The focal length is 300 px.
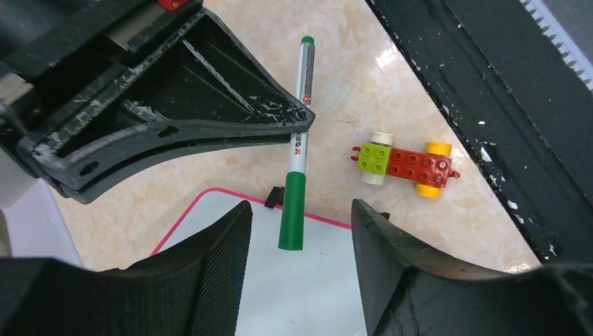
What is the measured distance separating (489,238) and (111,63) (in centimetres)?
38.1

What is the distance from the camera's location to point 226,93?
153 millimetres

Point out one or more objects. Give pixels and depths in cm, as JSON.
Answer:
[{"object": "marker", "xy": [299, 144], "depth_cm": 17.1}, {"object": "green cap", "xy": [291, 210], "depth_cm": 15.6}]

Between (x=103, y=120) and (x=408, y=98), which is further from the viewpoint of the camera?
(x=408, y=98)

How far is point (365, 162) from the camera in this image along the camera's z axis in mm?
335

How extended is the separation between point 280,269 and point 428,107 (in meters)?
0.25

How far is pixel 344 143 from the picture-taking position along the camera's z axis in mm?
393

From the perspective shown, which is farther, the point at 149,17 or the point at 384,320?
the point at 149,17

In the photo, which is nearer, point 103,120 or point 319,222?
point 103,120

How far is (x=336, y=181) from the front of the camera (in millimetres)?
401

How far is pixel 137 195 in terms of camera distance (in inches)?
21.27

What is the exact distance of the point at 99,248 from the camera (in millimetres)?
590

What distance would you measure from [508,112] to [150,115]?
348 millimetres

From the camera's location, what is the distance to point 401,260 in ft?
0.25

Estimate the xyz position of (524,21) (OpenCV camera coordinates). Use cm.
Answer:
(22.9, -15.1, 30.7)

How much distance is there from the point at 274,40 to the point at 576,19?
1.093 ft

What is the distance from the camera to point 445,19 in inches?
13.25

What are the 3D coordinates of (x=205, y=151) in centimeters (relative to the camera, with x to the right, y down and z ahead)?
(-5.2, -0.9, 16.4)
